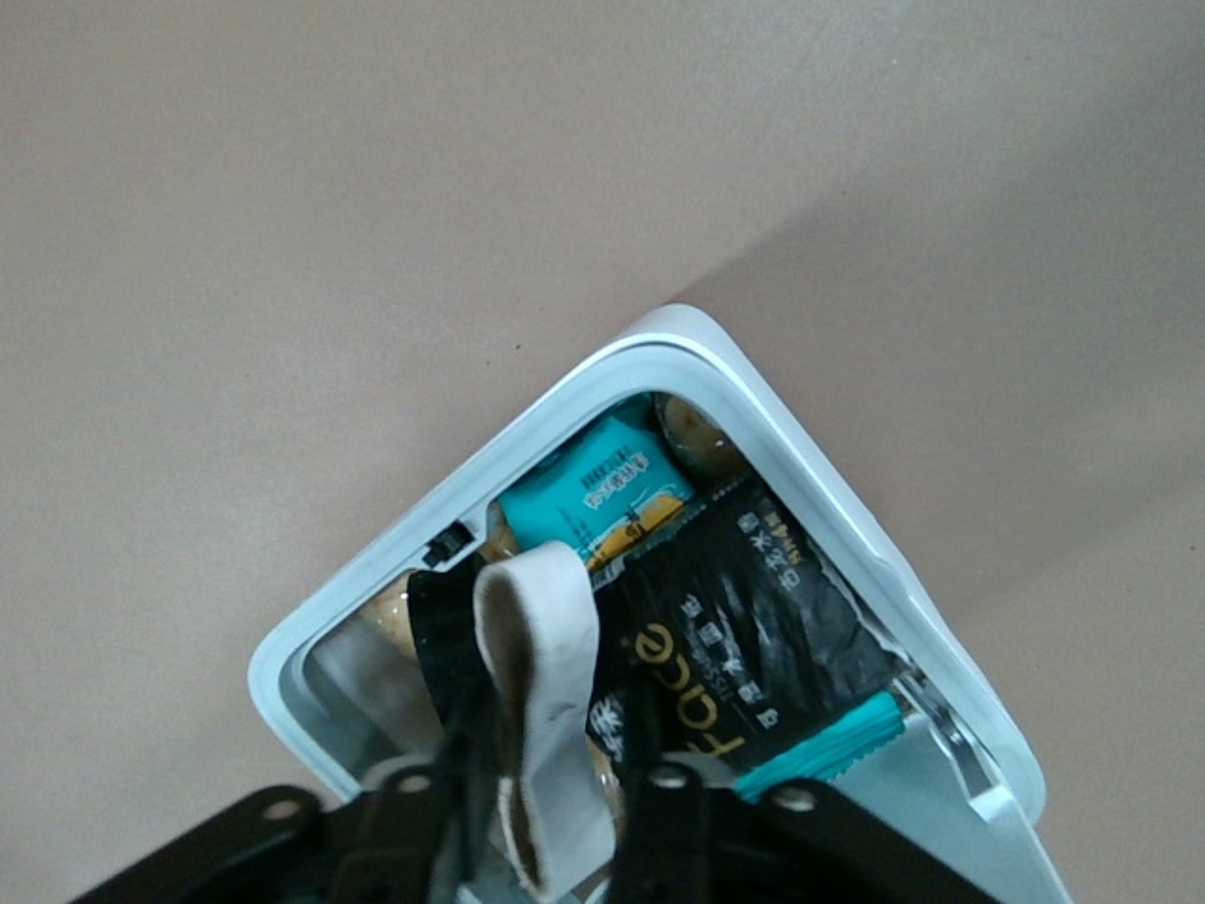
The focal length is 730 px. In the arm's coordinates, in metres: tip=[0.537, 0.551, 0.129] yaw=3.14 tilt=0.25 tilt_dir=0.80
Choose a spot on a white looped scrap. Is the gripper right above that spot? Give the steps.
White looped scrap: pixel (548, 688)
Going straight down, the gripper lands at: (559, 720)
Error right in the image ≈ 0.001 m
Error up in the image ≈ 0.016 m
Image right, in the arm's axes = (cos(yaw), sin(yaw)) = (cos(3.14), sin(3.14)) = (-1.000, 0.002)
Image up, in the arm's axes = (-sin(yaw), cos(yaw)) = (-0.002, -1.000)
Move = error right × image right + error up × image up = 0.001 × (-1.000, 0.002) + 0.016 × (-0.002, -1.000) = (-0.001, -0.016) m
Target = tip + move = (0.537, 0.551) + (-0.001, -0.016) = (0.536, 0.535) m
Distance to move = √((-0.001)² + (-0.016)²) = 0.016 m
Lined up (within 0.02 m)? 0.016 < 0.02, so yes
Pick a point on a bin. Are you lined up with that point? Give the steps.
Bin: pixel (659, 343)
Going straight down, the gripper lands at: (559, 720)
Error right in the image ≈ 0.021 m
Error up in the image ≈ 0.083 m
Image right, in the arm's axes = (cos(yaw), sin(yaw)) = (cos(3.14), sin(3.14)) = (-1.000, 0.002)
Image up, in the arm's axes = (-sin(yaw), cos(yaw)) = (-0.002, -1.000)
Move = error right × image right + error up × image up = 0.021 × (-1.000, 0.002) + 0.083 × (-0.002, -1.000) = (-0.021, -0.083) m
Target = tip + move = (0.537, 0.551) + (-0.021, -0.083) = (0.516, 0.468) m
Distance to move = √((-0.021)² + (-0.083)²) = 0.086 m
Lined up (within 0.02 m)? 0.086 ≥ 0.02, so no
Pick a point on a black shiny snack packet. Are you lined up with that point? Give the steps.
Black shiny snack packet: pixel (754, 650)
Going straight down, the gripper lands at: (559, 720)
Error right in the image ≈ 0.043 m
Error up in the image ≈ 0.013 m
Image right, in the arm's axes = (cos(yaw), sin(yaw)) = (cos(3.14), sin(3.14)) = (-1.000, 0.002)
Image up, in the arm's axes = (-sin(yaw), cos(yaw)) = (-0.002, -1.000)
Move = error right × image right + error up × image up = 0.043 × (-1.000, 0.002) + 0.013 × (-0.002, -1.000) = (-0.043, -0.013) m
Target = tip + move = (0.537, 0.551) + (-0.043, -0.013) = (0.494, 0.538) m
Distance to move = √((-0.043)² + (-0.013)²) = 0.045 m
Lined up (within 0.02 m)? 0.045 ≥ 0.02, so no
